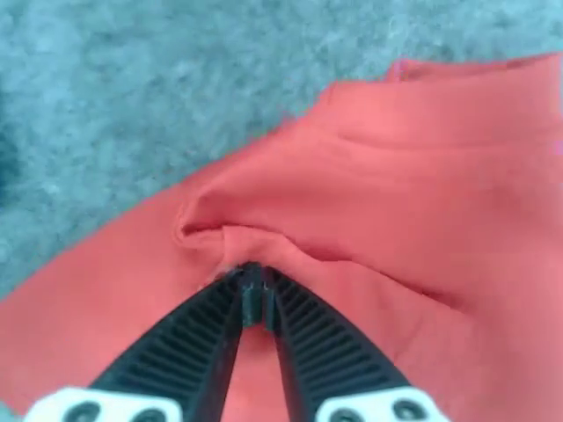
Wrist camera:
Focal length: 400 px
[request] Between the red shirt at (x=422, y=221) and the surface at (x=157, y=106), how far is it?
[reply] 9.0 cm.
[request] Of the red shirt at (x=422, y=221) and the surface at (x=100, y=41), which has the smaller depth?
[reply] The surface at (x=100, y=41).
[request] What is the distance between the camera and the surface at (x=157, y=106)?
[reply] 11.6 cm.
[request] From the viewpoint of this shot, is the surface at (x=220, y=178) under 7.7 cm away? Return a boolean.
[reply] False
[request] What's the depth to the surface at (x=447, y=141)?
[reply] 12.0 cm.
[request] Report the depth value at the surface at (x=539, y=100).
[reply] 11.9 cm.
